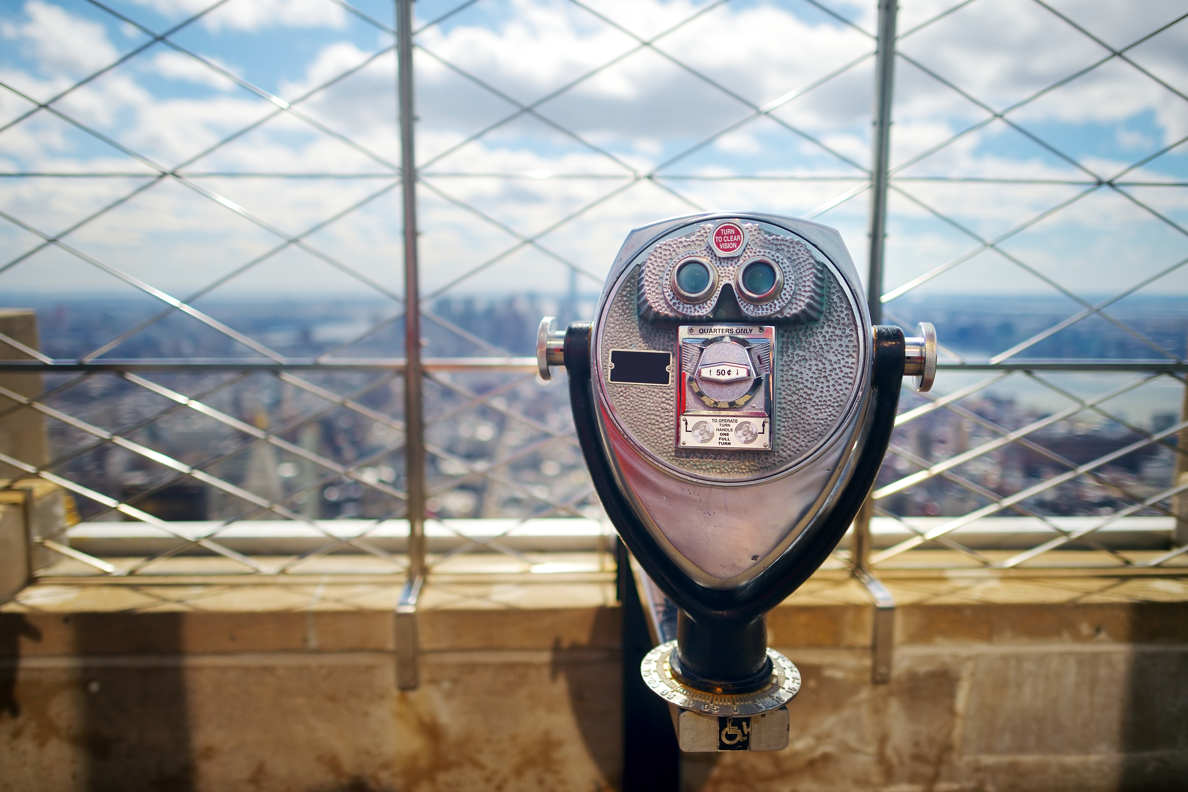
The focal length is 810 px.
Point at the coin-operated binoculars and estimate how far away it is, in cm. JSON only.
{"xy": [732, 441], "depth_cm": 76.2}
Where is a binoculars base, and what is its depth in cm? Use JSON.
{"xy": [715, 698], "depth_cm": 81.4}
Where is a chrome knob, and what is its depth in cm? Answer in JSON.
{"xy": [921, 357], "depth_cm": 79.5}
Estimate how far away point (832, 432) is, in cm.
76.6
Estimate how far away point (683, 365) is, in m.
0.772
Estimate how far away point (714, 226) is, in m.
0.792
